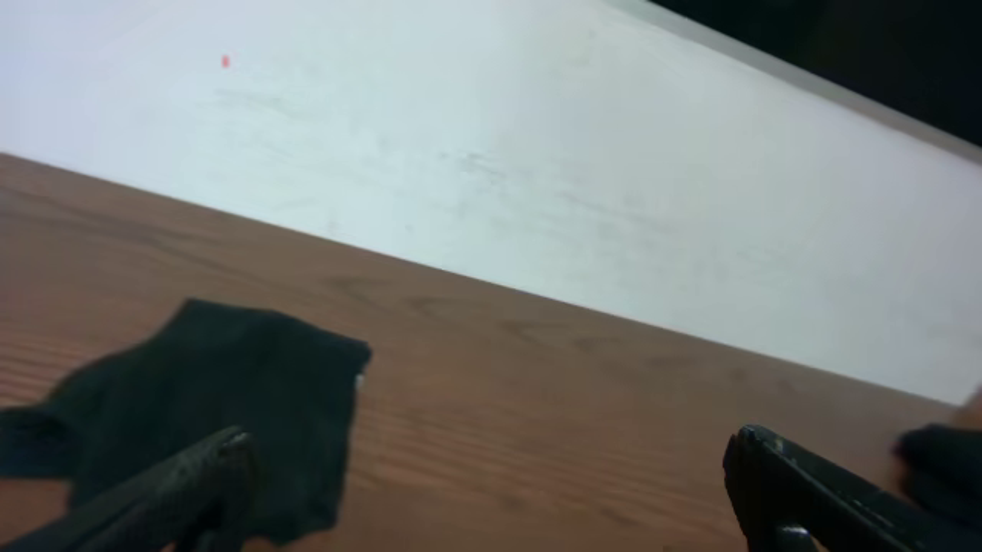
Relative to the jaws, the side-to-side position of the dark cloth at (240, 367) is seventeen centimetres to the left.
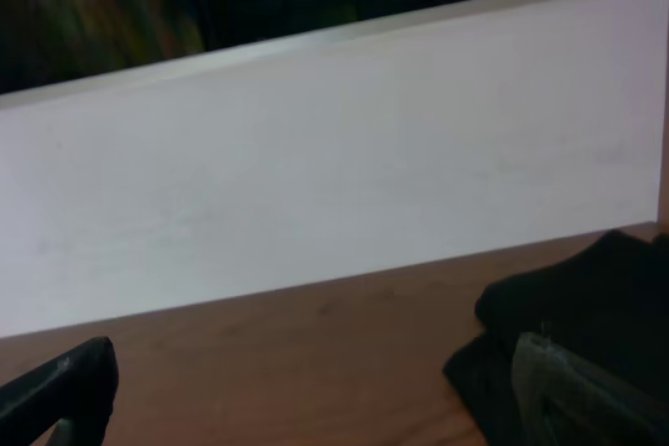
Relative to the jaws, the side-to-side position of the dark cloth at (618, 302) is twenty-eight centimetres to the right.
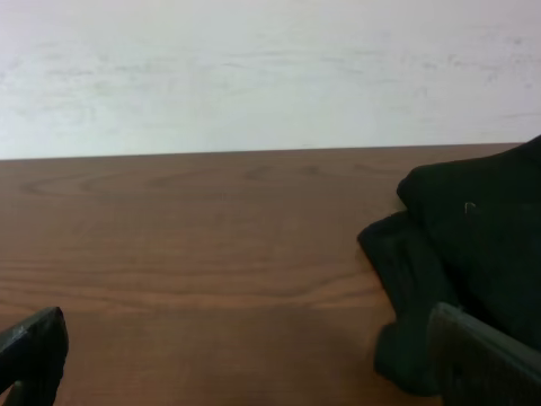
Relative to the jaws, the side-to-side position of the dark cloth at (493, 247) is twenty centimetres to the right.
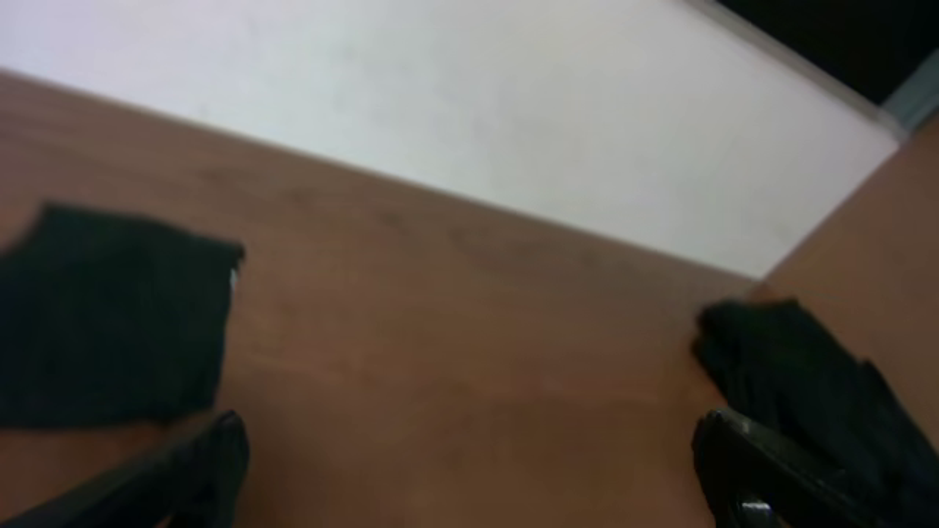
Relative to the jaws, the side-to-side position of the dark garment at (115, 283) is twenty-six centimetres to the left.
